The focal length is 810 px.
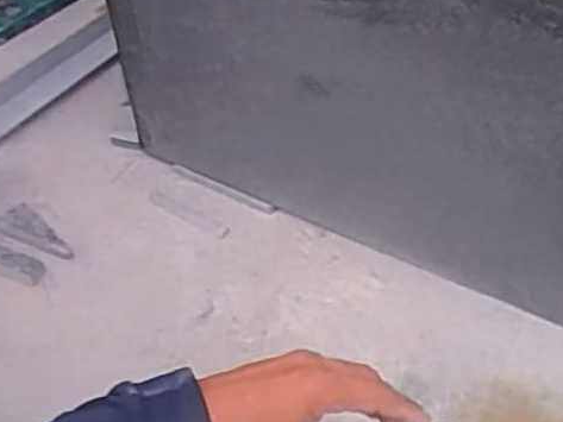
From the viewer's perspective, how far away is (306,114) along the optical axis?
91.4 cm

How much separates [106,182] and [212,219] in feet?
0.524

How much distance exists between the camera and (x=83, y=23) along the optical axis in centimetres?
128.1

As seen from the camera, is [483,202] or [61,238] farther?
[61,238]

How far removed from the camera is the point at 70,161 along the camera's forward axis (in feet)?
3.711

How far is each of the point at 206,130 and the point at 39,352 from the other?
32.7 centimetres

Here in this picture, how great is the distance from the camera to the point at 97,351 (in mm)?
942

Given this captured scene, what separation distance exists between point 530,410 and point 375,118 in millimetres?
356

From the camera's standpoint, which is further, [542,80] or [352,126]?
[352,126]

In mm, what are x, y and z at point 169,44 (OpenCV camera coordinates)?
(-125, -190, 970)

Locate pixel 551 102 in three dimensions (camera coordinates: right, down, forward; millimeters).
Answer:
(244, -99, 716)

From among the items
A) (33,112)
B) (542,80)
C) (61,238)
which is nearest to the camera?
(542,80)

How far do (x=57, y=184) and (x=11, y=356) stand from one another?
0.250m

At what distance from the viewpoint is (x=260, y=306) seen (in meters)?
0.960

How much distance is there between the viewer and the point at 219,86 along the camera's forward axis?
0.967 m

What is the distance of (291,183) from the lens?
100.5 centimetres

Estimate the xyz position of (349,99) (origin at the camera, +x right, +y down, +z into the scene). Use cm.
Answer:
(7.2, -11.7, 85.9)

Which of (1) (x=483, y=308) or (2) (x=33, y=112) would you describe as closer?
(1) (x=483, y=308)

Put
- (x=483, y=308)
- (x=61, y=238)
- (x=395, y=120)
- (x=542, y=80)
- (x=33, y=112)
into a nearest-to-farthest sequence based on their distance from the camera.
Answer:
(x=542, y=80) → (x=395, y=120) → (x=483, y=308) → (x=61, y=238) → (x=33, y=112)

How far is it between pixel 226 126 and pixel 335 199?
0.518 ft

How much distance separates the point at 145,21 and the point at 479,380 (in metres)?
0.555

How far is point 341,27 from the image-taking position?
79.6 cm

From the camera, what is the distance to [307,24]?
0.819 metres
